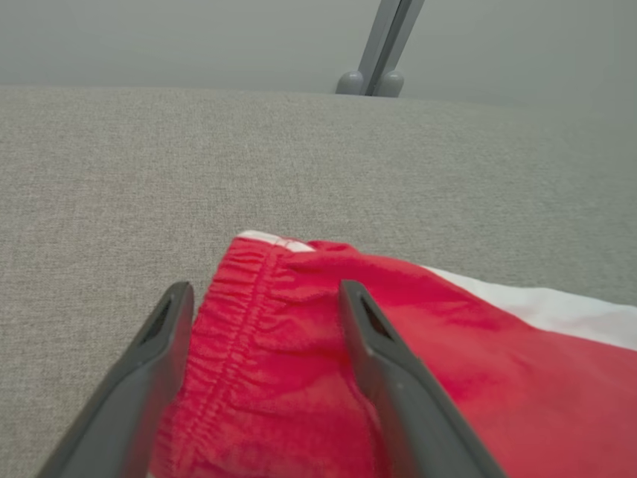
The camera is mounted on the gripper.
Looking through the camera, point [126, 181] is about 20 centimeters away.
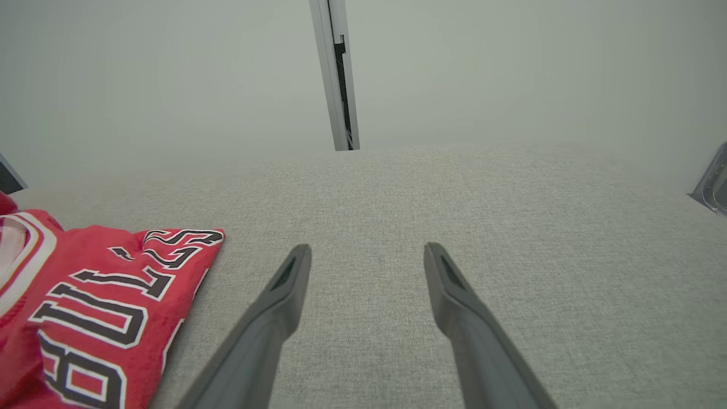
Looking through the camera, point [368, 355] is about 16 centimeters away.
